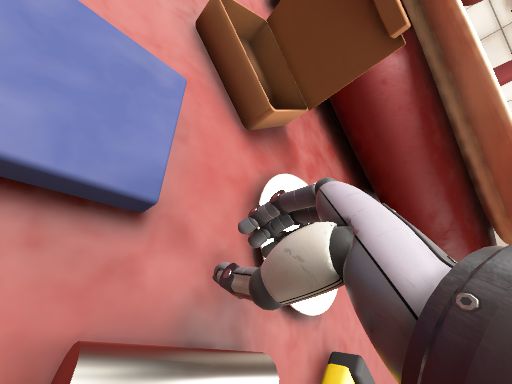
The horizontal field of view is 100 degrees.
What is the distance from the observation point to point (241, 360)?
148 mm

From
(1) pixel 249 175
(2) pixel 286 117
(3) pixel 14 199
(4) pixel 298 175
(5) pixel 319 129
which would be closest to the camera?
(3) pixel 14 199

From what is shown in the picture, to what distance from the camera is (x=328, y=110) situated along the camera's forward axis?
0.617 metres

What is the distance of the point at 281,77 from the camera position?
0.355 m

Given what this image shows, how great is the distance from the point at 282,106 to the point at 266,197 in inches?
7.68

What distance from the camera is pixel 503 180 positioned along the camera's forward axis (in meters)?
0.429

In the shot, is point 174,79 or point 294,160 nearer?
point 174,79

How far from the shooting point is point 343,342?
0.293 meters

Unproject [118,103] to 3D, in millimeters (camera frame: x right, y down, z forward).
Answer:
(-93, -60, 145)

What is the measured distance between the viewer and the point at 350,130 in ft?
1.725

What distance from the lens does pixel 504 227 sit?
499mm

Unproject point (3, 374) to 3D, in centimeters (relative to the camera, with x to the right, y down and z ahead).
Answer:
(-11.2, 8.1, 9.6)

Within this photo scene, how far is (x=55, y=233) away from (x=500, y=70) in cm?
259.2

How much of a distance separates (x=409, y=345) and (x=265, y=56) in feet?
1.337

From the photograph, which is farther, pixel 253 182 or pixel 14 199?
pixel 253 182

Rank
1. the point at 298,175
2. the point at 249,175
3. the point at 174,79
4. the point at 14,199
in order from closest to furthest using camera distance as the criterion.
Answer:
1. the point at 14,199
2. the point at 174,79
3. the point at 249,175
4. the point at 298,175

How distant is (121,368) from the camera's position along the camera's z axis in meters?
0.100

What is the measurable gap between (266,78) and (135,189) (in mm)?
318

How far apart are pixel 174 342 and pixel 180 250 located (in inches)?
2.43

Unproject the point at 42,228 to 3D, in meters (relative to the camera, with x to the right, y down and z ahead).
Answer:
(-0.119, 0.020, 0.120)

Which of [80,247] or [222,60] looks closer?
[80,247]

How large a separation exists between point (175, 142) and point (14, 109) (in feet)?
0.347

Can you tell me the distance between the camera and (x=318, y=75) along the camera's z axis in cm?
32.1
